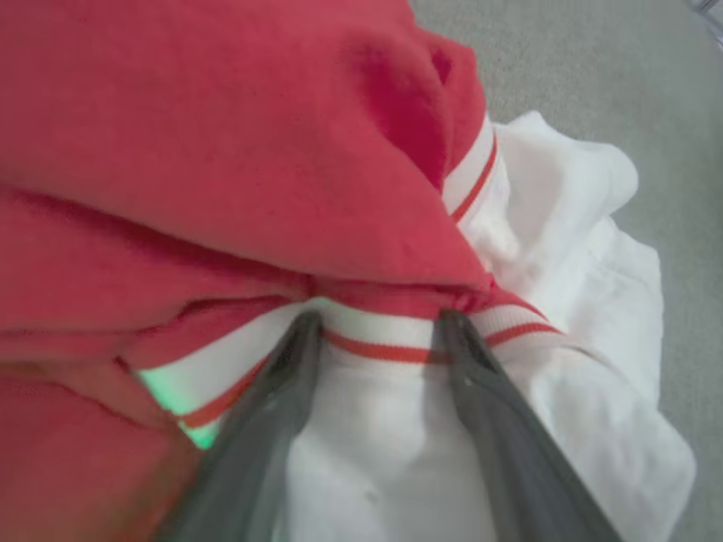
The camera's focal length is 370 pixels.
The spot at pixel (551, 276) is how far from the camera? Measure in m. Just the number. 0.110
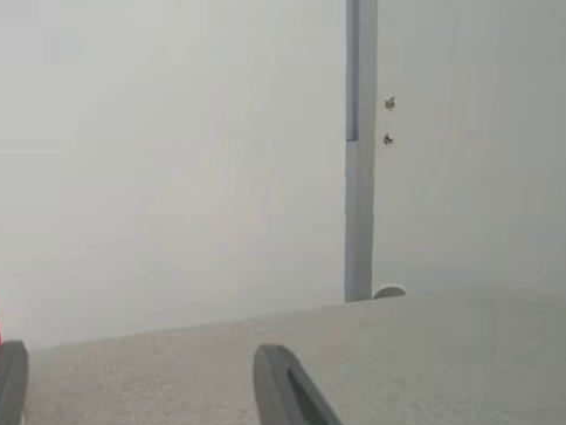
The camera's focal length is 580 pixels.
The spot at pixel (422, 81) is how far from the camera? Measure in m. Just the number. 0.681
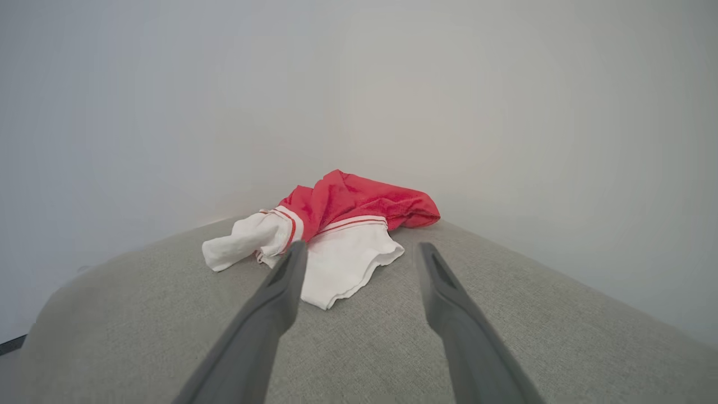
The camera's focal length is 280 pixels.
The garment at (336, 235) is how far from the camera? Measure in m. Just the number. 0.330
